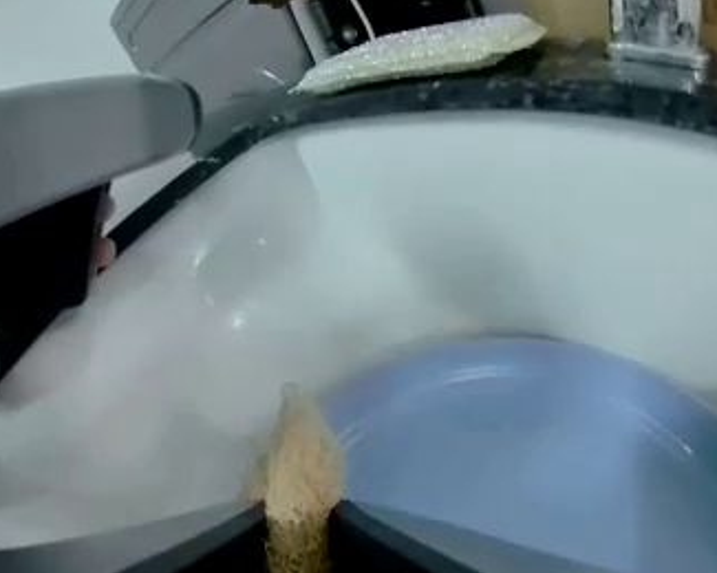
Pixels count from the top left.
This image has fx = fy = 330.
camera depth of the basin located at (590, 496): 0.130 metres
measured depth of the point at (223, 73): 0.523 metres
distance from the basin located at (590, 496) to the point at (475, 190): 0.164 metres
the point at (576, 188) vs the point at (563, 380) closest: the point at (576, 188)
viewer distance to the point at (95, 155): 0.067 metres
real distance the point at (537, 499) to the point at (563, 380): 0.064 metres
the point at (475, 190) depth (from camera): 0.173 metres
